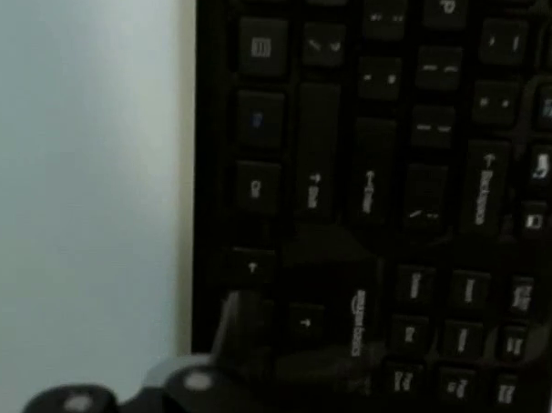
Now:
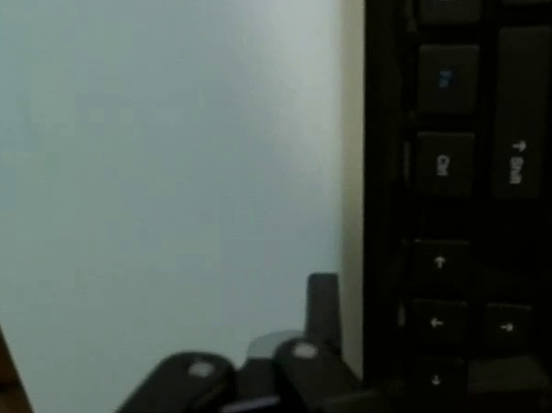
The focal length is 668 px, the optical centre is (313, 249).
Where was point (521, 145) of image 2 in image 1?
[317, 177]
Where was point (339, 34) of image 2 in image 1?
[178, 70]
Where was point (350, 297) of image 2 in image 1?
[185, 291]
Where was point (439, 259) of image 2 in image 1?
[252, 265]
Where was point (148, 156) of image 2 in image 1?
[9, 161]
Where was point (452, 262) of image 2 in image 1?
[262, 267]
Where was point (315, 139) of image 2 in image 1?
[157, 157]
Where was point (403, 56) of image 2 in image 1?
[226, 97]
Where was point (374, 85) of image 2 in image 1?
[202, 119]
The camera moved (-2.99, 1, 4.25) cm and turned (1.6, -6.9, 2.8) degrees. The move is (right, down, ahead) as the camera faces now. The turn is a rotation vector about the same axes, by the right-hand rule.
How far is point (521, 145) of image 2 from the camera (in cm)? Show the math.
In image 1: (317, 177)
Lens distortion: small
With the camera's turn undone = (317, 177) rotated by (-1.6, 6.9, -2.8) degrees = (395, 193)
Shift in x = 395 - 521 = -126 px
Pixels from centre = 395 - 313 = 82 px
Depth = (focal length · move right - pixels from centre · move ahead) / shift = (668 · (-2.99) - 82 · 4.25) / (-126) = (-1997.32 - 348.5) / (-126) = -2345.82 / (-126) = 18.6 cm
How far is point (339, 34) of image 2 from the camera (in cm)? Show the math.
In image 1: (178, 70)
Lens distortion: small
With the camera's turn undone = (178, 70) rotated by (-1.6, 6.9, -2.8) degrees = (253, 97)
Shift in x = 253 - 339 = -86 px
Pixels from centre = 253 - 313 = -60 px
Depth = (focal length · move right - pixels from centre · move ahead) / shift = (668 · (-2.99) - (-60) · 4.25) / (-86) = (-1997.32 - (-255)) / (-86) = -1742.32 / (-86) = 20.3 cm
